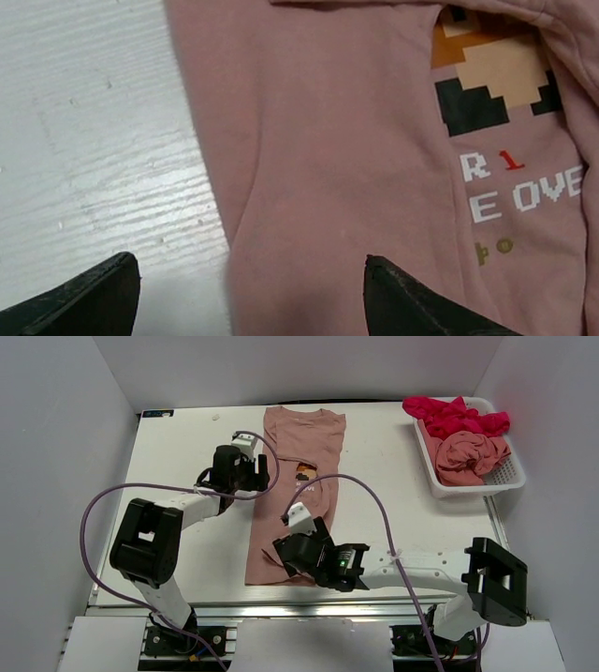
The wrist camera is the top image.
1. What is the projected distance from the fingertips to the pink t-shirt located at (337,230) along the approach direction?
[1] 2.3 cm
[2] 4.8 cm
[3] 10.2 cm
[2] 4.8 cm
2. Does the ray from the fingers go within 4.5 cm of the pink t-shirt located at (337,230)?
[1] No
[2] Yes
[1] No
